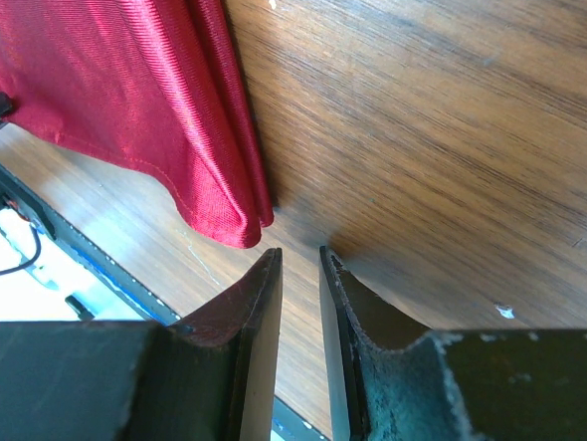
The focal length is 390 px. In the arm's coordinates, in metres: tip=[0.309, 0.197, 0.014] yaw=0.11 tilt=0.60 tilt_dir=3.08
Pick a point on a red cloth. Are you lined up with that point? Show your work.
Red cloth: pixel (112, 58)
Where the gripper would land, going straight down: (309, 244)
Error right in the picture ≈ -0.087 m
Error up in the picture ≈ 0.055 m
Picture right, in the arm's axes = (cos(yaw), sin(yaw)) = (cos(0.11), sin(0.11)) = (0.994, 0.110)
Picture up, in the arm's axes = (-sin(yaw), cos(yaw)) = (-0.110, 0.994)
Move = error right · picture right + error up · picture up = -0.087 · (0.994, 0.110) + 0.055 · (-0.110, 0.994) = (-0.093, 0.045) m
Target = tip + move = (0.309, 0.197) + (-0.093, 0.045) = (0.216, 0.242) m
Distance to move = √((-0.093)² + 0.045²) = 0.103 m
Lined up (within 0.02 m)? 0.103 ≥ 0.02, so no
